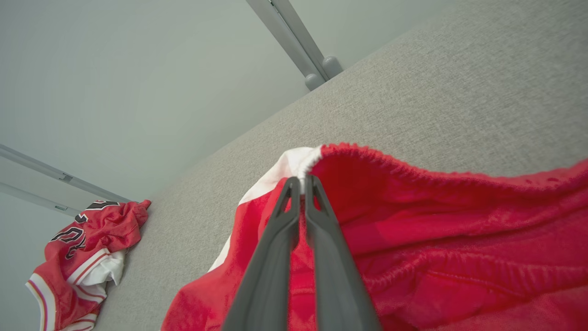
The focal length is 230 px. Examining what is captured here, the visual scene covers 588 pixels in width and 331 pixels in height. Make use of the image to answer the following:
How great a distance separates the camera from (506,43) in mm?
158

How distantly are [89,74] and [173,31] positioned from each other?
26.4cm

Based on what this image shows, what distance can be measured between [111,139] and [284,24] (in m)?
0.64

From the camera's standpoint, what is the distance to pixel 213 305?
14.4 cm

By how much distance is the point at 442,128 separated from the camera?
0.500 feet

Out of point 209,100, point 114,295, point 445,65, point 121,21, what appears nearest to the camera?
point 445,65

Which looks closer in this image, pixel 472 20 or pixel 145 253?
pixel 472 20

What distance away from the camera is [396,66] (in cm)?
22.1

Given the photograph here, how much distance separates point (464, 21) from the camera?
19.9cm

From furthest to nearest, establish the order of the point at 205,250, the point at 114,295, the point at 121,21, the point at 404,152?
the point at 121,21 → the point at 114,295 → the point at 205,250 → the point at 404,152

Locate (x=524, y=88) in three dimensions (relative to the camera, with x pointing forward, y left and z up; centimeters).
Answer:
(13.4, -14.4, 4.8)

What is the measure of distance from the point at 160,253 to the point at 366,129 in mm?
301

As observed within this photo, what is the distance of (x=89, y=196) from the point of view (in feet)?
2.86

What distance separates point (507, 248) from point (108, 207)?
50.0 cm

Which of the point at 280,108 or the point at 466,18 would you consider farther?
the point at 280,108

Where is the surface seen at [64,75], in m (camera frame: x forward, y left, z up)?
(0.541, 0.581, 0.226)

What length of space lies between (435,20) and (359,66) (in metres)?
0.09

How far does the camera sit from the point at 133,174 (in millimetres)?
837

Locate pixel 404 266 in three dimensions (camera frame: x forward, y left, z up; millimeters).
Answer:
(107, -53, -49)

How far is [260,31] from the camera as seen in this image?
49.7 cm

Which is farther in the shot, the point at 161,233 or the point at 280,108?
the point at 280,108

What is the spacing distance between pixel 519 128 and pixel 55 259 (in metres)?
0.53

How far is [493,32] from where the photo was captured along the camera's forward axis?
6.75 inches
